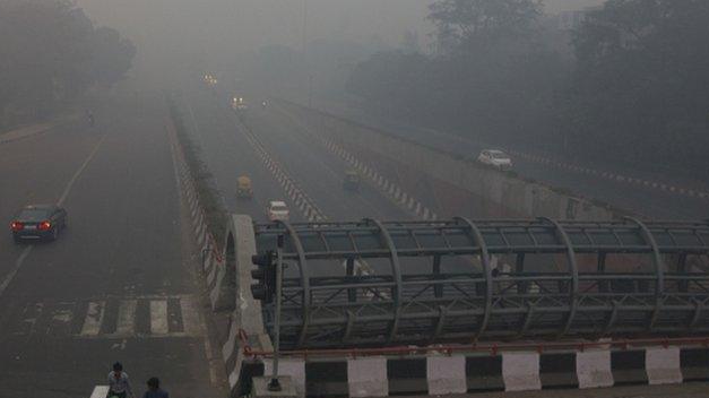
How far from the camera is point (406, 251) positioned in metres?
14.0

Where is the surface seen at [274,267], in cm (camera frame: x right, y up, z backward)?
(-127, -108, -1199)

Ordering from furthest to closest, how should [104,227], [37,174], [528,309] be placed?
1. [37,174]
2. [104,227]
3. [528,309]

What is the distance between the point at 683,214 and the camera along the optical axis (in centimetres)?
4097

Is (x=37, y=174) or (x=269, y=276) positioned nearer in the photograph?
(x=269, y=276)

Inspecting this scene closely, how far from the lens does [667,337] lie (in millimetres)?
16057

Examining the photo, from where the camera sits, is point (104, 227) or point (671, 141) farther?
point (671, 141)

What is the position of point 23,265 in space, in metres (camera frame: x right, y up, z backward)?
(-10.43, -2.10, -23.26)

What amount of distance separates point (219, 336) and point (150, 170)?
33311mm

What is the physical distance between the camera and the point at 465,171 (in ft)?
154

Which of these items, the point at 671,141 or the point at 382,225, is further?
the point at 671,141

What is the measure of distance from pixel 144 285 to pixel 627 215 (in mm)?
19393

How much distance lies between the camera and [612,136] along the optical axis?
197 feet

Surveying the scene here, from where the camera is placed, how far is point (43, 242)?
26.4 meters

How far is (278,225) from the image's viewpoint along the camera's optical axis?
14.4 metres

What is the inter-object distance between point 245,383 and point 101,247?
605 inches

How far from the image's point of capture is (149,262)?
2426 cm

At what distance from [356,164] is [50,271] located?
42640 mm

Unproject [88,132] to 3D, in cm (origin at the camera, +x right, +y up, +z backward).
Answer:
(-2725, 675, -7585)

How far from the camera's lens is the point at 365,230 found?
14402 millimetres

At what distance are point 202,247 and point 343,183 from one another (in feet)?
84.2

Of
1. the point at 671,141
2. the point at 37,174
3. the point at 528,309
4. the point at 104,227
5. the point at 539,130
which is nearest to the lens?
the point at 528,309

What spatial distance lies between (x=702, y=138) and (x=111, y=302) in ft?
140
